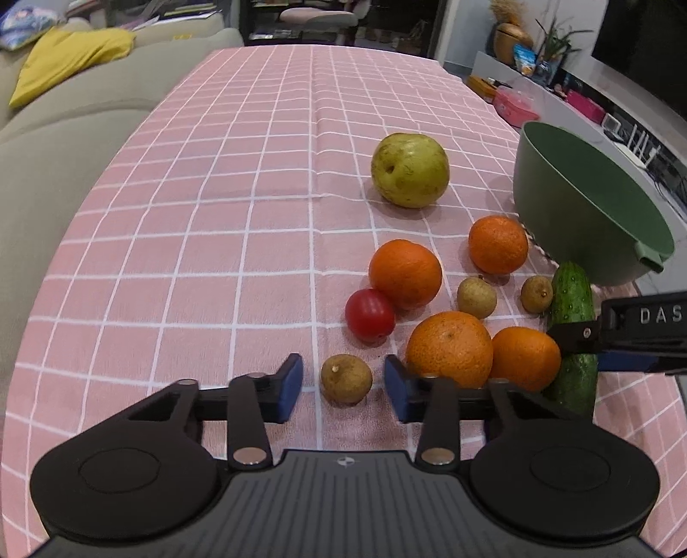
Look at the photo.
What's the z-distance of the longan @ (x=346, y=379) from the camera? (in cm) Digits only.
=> 14.6
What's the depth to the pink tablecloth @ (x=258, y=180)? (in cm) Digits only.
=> 26.0
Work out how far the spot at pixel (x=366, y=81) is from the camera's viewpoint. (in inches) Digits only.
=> 18.8
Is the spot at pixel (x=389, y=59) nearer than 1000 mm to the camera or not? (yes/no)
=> Yes.
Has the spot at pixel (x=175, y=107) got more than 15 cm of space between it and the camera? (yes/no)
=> Yes.
